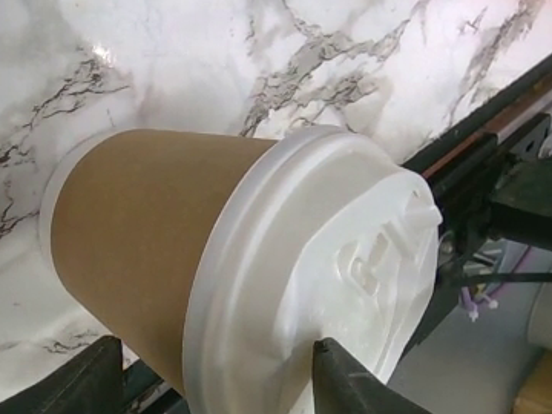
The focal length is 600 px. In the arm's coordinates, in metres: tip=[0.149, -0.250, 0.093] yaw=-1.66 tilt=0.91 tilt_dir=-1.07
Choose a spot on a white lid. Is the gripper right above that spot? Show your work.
White lid: at (321, 250)
Going straight down, the gripper lands at: (216, 349)
Gap right in the image ≈ 0.011 m
Gap up in the image ≈ 0.029 m
Image right, in the arm's axes = (cos(yaw), sin(yaw)) = (cos(-1.66), sin(-1.66)) = (-0.089, -0.996)
Image up, in the arm's axes = (-sin(yaw), cos(yaw)) = (0.996, -0.089)
Move = gap right × image right + gap up × image up = 0.011 × (-0.089, -0.996) + 0.029 × (0.996, -0.089) = (0.028, -0.014) m
Target = tip + move = (0.149, -0.250) + (0.028, -0.014) = (0.177, -0.264) m
Distance to move = √(0.028² + (-0.014)²) = 0.031 m
Lined up (within 0.02 m)? 0.031 ≥ 0.02, so no
